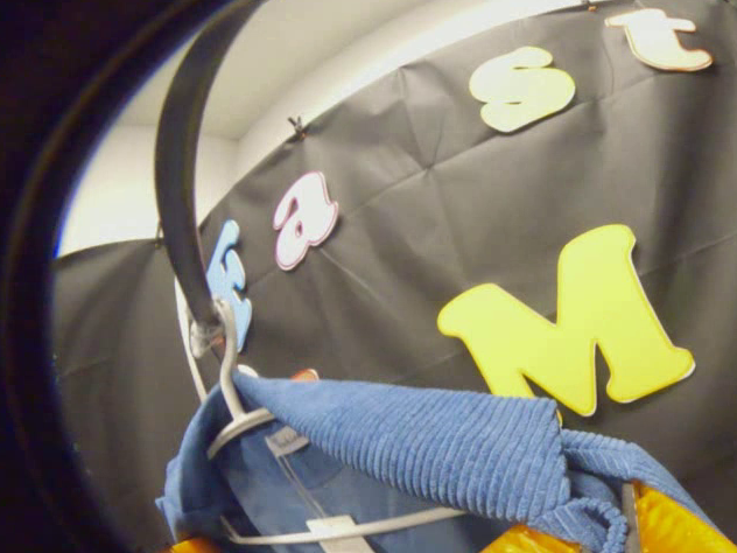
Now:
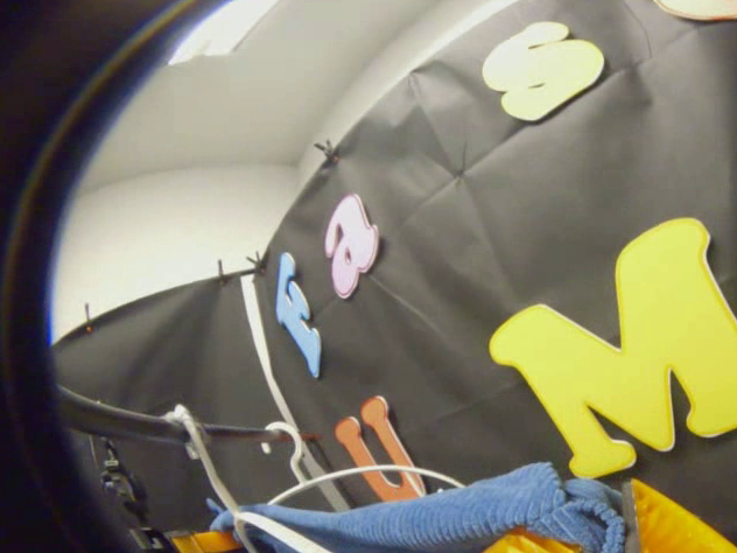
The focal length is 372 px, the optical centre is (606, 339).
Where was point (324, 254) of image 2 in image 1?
[271, 226]
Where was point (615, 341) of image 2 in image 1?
[551, 317]
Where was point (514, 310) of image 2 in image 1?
[465, 287]
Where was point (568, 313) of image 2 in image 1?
[513, 292]
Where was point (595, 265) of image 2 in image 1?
[538, 256]
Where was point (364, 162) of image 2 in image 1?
[333, 143]
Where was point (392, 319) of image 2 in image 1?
[337, 291]
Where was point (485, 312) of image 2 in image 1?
[434, 288]
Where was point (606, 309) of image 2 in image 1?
[545, 292]
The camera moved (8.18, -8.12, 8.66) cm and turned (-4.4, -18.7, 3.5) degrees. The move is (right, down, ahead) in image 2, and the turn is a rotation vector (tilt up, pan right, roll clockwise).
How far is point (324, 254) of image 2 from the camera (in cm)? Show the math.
Match in image 1: (271, 226)
Lens distortion: too large to triangulate
Depth: about 64.1 cm
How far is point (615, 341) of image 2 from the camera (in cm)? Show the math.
Match in image 1: (551, 317)
Lens distortion: small
Corrected for the turn = (551, 317) rotated by (4.4, 18.7, -3.5) degrees = (671, 287)
Shift in x = 671 - 615 = 56 px
Pixels from centre = 671 - 606 = 65 px
Depth = (focal length * move right - pixels from centre * move ahead) / shift = (372 * 8.18 - 65 * 8.66) / 56 = (3042.96 - 562.9) / 56 = 2480.06 / 56 = 44.3 cm
